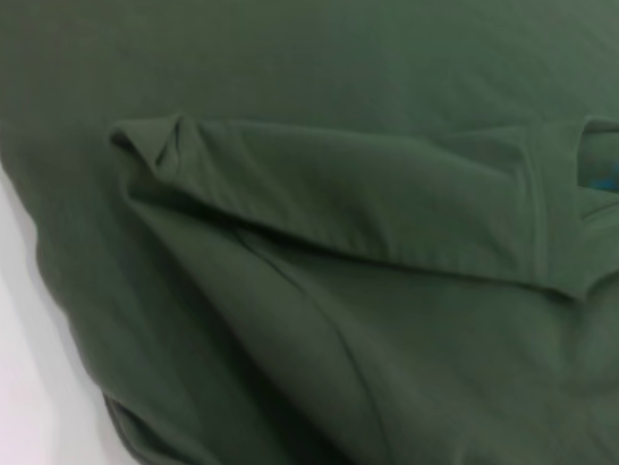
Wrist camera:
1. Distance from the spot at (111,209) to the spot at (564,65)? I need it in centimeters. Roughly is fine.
30 centimeters.
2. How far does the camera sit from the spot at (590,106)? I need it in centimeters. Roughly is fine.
40 centimeters.
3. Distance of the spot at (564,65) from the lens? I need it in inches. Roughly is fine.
17 inches.
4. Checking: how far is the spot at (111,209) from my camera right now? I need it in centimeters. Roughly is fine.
25 centimeters.
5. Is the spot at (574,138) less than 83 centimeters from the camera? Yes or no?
Yes.
